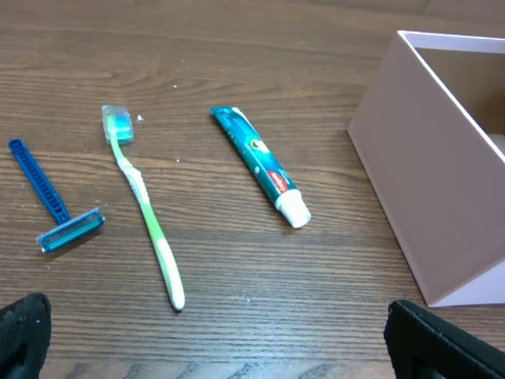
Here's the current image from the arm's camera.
The Euclidean distance from the gripper fingertips to the blue razor is 166 mm.
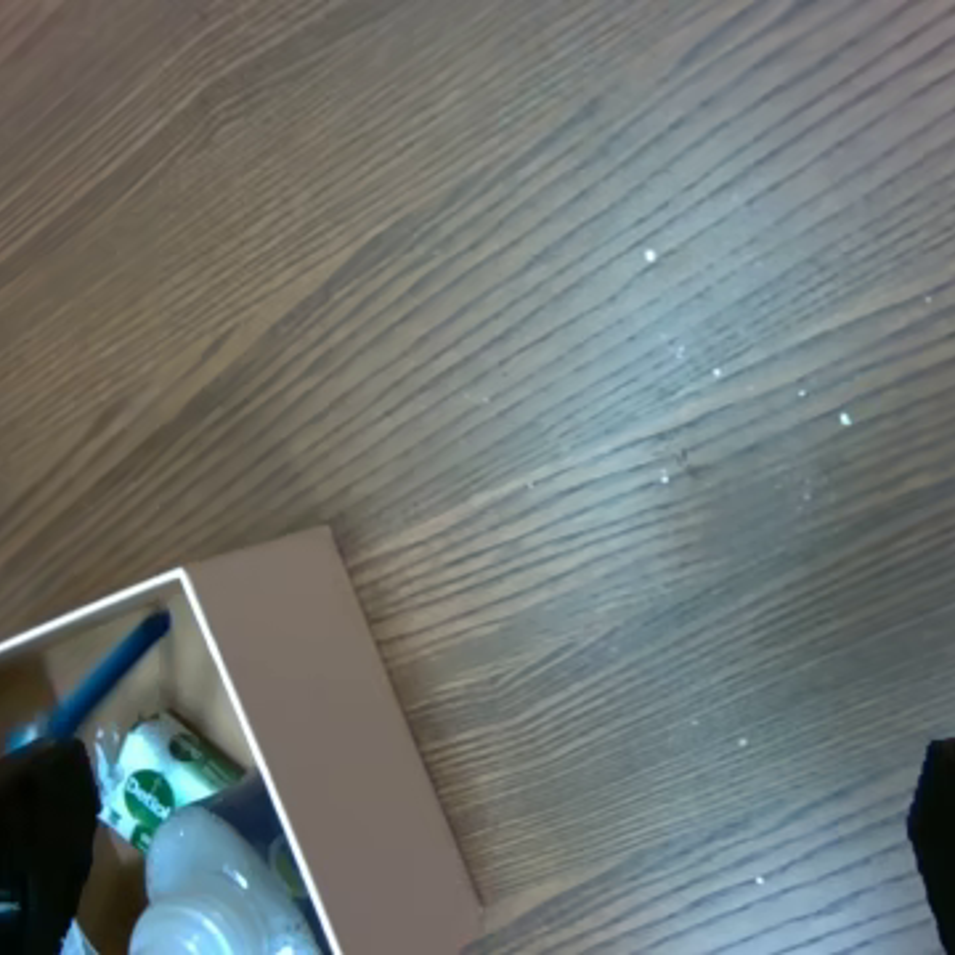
The Euclidean distance from the gripper fingertips to the green-and-white Dettol soap packet is 345 mm.
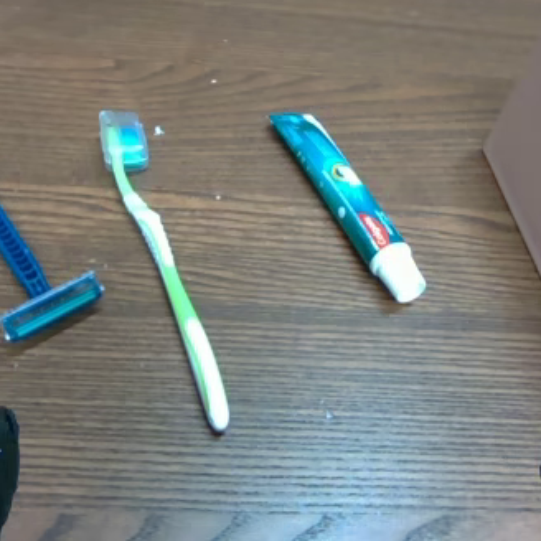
The Euclidean distance from the gripper fingertips to the blue razor is 168 mm.
